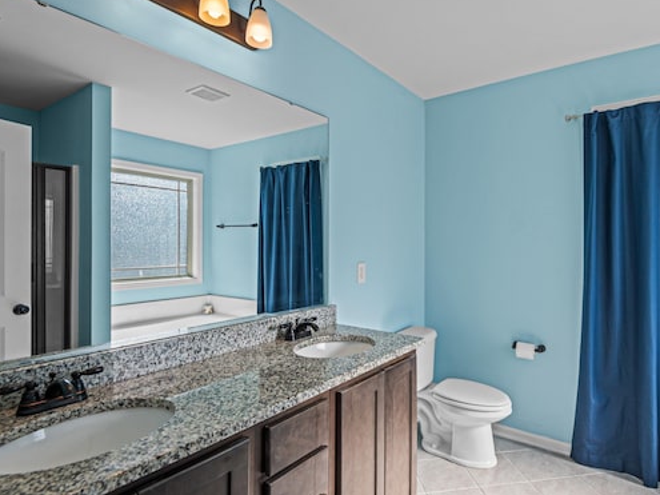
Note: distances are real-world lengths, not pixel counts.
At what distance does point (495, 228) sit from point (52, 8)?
250cm

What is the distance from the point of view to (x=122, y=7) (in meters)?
1.37

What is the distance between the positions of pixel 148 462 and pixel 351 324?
158cm

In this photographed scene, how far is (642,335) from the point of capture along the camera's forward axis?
2030 mm

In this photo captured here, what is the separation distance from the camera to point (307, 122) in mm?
2055

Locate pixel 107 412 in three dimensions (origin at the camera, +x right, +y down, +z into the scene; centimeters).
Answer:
(-61, 46, 113)

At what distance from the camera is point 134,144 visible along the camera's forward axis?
1.43 meters

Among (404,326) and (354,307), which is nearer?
(354,307)

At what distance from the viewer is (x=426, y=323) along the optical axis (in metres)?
3.03

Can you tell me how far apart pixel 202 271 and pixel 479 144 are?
82.7 inches

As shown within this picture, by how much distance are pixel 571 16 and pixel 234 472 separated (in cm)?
244

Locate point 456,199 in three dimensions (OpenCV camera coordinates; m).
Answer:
(0.95, -0.35, 2.87)

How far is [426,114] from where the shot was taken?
10.0ft

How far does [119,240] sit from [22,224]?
0.90 ft

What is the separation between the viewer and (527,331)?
253 centimetres

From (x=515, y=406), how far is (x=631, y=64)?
2.23m

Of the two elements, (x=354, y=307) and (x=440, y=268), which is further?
(x=440, y=268)

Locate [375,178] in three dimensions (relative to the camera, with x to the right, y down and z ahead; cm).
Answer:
(30, -45, 254)

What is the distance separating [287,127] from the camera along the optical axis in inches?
77.2

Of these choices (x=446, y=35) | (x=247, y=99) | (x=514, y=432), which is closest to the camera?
(x=247, y=99)

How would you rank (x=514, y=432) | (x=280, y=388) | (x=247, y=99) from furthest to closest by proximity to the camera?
(x=514, y=432), (x=247, y=99), (x=280, y=388)

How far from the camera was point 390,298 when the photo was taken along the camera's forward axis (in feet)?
8.77

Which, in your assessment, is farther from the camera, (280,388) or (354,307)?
(354,307)
